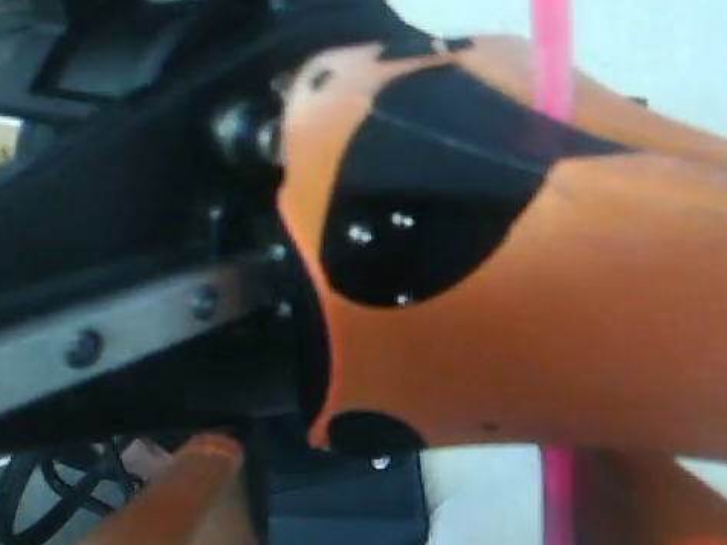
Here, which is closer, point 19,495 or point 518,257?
point 518,257

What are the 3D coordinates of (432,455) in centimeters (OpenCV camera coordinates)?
(3.5, 9.3, 38.2)

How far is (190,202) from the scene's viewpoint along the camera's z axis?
0.104 m

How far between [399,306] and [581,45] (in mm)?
487

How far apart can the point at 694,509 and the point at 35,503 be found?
0.354m

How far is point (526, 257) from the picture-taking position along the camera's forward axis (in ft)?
0.263

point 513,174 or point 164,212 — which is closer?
point 513,174

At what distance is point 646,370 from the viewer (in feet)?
0.260

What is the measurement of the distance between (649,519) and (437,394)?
26mm

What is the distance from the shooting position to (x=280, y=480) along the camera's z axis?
0.377 m

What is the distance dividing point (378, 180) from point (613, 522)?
0.163 ft

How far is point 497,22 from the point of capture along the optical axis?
531 mm

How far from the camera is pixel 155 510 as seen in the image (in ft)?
0.286

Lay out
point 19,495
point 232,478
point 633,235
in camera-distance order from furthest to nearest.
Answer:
1. point 19,495
2. point 232,478
3. point 633,235

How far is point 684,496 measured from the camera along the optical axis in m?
0.083

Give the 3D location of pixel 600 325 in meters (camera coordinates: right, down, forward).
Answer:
(0.025, 0.006, 0.080)

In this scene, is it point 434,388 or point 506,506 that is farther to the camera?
point 506,506

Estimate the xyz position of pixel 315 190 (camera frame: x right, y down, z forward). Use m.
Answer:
(-0.006, -0.010, 0.087)

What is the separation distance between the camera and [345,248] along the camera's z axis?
0.284 ft

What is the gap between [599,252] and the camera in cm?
7.8

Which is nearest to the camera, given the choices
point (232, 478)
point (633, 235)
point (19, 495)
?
point (633, 235)
